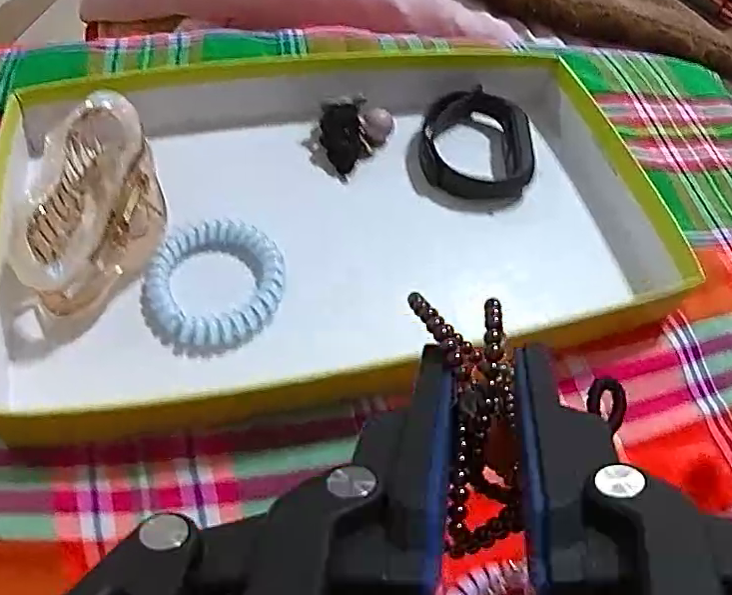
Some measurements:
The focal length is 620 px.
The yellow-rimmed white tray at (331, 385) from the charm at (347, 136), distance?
Approx. 12.3 cm.
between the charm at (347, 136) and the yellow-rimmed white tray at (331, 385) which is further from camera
The charm.
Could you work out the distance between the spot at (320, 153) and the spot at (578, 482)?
Approx. 22.2 cm.
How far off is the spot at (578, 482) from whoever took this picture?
Approx. 8.0 cm.
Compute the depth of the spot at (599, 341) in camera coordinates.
Approx. 24.2 cm.
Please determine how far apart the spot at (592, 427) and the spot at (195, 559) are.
Approx. 6.2 cm.
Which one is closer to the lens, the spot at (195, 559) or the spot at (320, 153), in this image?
The spot at (195, 559).
